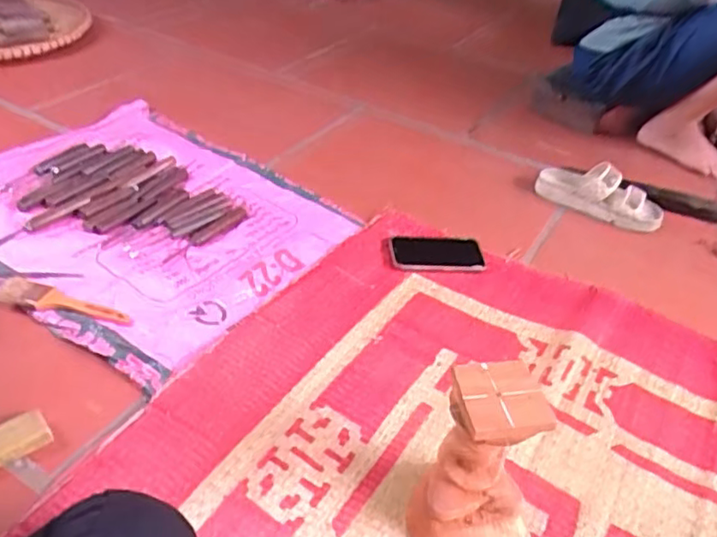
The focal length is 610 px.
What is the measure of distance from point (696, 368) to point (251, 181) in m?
0.727

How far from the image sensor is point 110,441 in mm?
658

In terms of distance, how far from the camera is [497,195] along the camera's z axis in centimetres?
115.2

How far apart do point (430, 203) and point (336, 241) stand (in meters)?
0.289

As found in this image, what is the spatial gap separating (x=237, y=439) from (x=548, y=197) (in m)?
0.709

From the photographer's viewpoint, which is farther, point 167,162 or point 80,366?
point 167,162

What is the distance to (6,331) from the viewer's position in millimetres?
756

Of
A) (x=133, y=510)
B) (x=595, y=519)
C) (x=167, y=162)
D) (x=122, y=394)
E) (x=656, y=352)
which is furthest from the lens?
(x=167, y=162)

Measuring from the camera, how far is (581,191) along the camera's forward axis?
1062 mm

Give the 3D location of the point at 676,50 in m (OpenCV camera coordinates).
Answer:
(0.576, -0.396, 1.101)

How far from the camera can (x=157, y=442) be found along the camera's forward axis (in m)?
0.660

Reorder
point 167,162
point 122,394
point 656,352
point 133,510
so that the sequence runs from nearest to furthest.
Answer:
1. point 133,510
2. point 122,394
3. point 656,352
4. point 167,162

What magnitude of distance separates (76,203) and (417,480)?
26.13 inches

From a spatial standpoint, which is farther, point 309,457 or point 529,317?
point 529,317

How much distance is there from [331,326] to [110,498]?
0.367m

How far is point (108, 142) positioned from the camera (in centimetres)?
105.1

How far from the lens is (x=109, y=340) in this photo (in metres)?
0.745

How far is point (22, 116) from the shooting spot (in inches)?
42.77

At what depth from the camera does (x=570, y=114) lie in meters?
1.280

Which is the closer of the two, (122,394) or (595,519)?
(595,519)

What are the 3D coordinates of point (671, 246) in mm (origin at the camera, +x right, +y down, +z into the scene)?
(522, -36, 1015)

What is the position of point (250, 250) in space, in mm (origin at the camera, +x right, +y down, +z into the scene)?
(-162, -27, 909)

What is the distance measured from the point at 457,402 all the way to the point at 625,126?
3.152 ft
